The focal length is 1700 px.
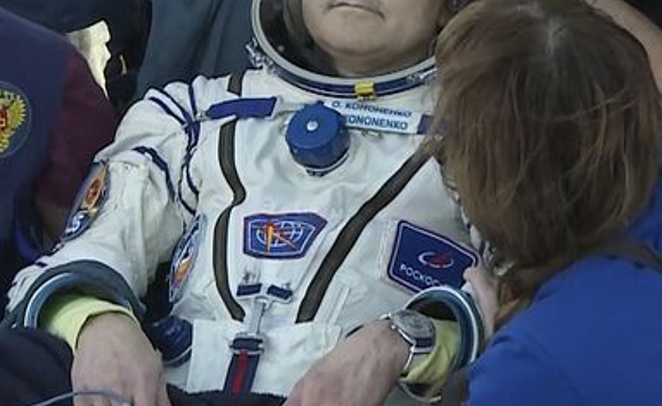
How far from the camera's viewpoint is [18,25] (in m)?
2.82

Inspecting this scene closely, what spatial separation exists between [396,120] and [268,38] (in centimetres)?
32

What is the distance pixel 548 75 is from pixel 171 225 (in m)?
1.06

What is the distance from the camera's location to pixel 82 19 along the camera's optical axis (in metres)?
3.54

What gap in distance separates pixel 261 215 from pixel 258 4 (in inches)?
17.6

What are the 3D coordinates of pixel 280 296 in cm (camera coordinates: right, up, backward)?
(-8, -14, -256)

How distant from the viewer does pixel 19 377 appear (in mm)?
2419

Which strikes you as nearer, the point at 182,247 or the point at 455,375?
the point at 455,375

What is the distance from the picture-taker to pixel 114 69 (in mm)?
3531

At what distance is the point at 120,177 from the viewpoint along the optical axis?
2722mm

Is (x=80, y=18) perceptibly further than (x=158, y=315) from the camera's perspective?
Yes

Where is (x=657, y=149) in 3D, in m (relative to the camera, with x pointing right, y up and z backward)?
(0.36, 0.06, -1.89)

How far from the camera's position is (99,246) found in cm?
262

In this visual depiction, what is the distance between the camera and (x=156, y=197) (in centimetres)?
274

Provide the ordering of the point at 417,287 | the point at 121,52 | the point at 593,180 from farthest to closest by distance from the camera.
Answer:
the point at 121,52 > the point at 417,287 > the point at 593,180

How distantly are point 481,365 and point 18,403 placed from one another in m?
0.80

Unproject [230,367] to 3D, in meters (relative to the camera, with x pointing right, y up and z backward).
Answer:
(-0.15, -0.24, -2.50)

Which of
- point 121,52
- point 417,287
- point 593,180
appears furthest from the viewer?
point 121,52

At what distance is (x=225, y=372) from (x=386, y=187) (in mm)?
388

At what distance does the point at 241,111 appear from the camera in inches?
110

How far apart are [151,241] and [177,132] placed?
0.20 m

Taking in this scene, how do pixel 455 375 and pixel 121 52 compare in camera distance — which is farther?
pixel 121 52

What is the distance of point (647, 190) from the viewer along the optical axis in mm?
1895
